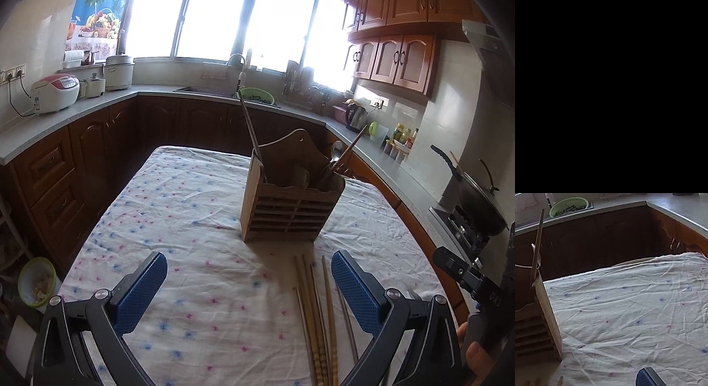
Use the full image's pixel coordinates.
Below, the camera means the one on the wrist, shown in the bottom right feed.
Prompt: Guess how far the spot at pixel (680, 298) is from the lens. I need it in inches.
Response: Roughly 16.8 in.

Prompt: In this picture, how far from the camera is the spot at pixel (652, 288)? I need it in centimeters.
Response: Looks like 47.5 cm.

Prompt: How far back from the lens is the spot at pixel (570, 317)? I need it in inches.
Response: Approximately 16.8 in.

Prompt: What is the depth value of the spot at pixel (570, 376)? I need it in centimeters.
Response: The spot at pixel (570, 376) sits about 29.6 cm away.

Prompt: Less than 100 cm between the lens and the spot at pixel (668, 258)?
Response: yes

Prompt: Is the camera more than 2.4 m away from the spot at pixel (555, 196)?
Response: no

